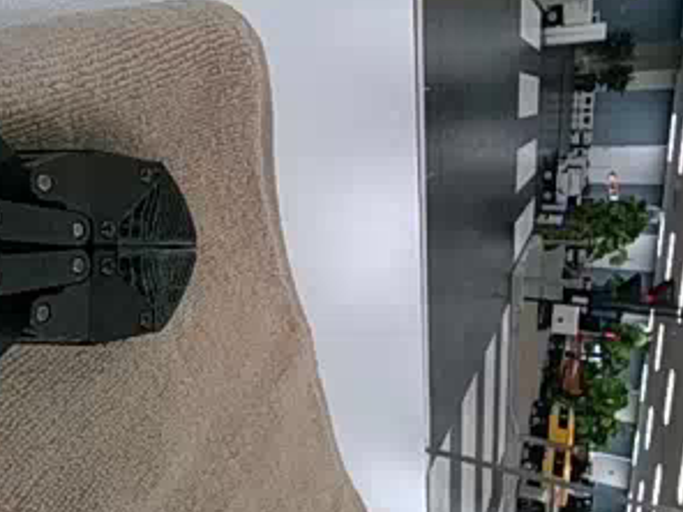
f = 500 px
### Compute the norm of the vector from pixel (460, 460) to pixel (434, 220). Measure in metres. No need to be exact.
1.8m

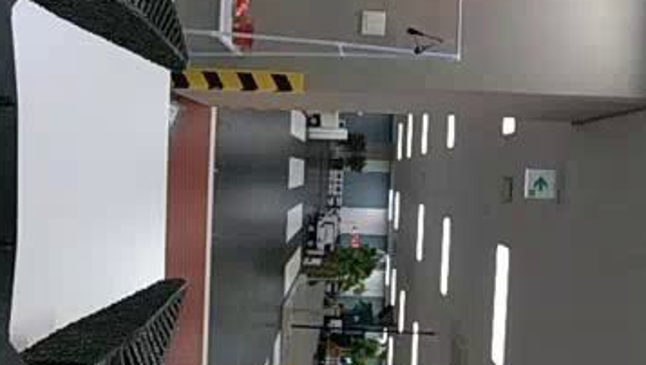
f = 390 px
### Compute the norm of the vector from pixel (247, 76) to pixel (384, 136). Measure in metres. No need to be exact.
9.6m

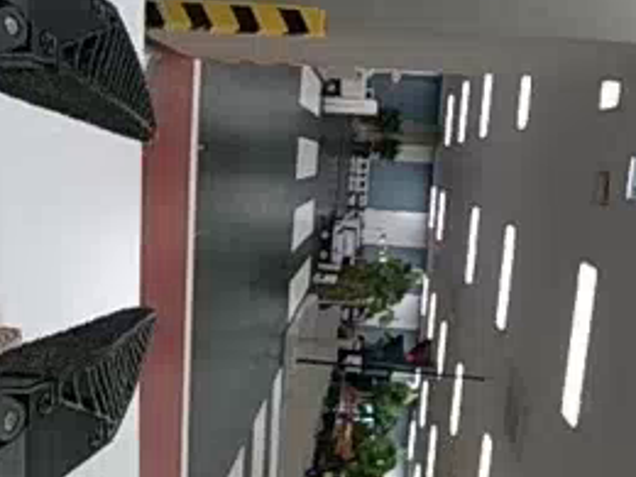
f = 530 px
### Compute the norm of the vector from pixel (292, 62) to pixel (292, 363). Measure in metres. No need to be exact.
4.9m

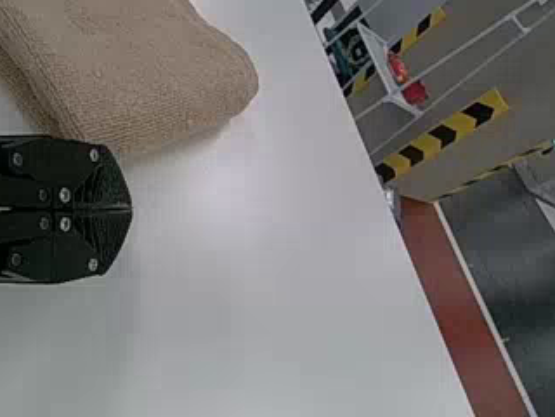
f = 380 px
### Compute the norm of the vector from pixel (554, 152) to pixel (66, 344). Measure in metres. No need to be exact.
7.2m

